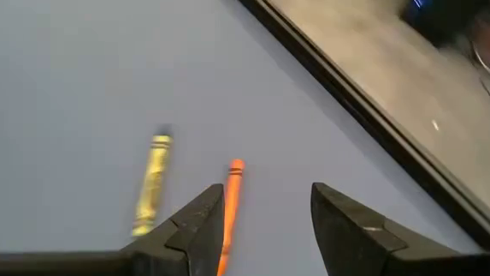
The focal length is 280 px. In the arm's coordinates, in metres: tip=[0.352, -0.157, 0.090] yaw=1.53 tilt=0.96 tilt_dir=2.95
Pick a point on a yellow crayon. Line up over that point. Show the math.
Yellow crayon: pixel (150, 193)
Going straight down, the gripper lands at: (226, 260)
Error right in the picture: about -0.058 m
Error up in the picture: about 0.043 m
Picture right, in the arm's axes = (cos(yaw), sin(yaw)) = (cos(1.53), sin(1.53)) = (0.041, 0.999)
Picture up, in the arm's axes = (-sin(yaw), cos(yaw)) = (-0.999, 0.041)
Move = error right * picture right + error up * picture up = -0.058 * (0.041, 0.999) + 0.043 * (-0.999, 0.041) = (-0.045, -0.056) m
Goal = tip + move = (0.352, -0.157) + (-0.045, -0.056) = (0.307, -0.213) m
Length of the move = sqrt((-0.045)^2 + (-0.056)^2) = 0.072 m
Lined up before moving (within 0.02 m)? 0.072 >= 0.02, so no
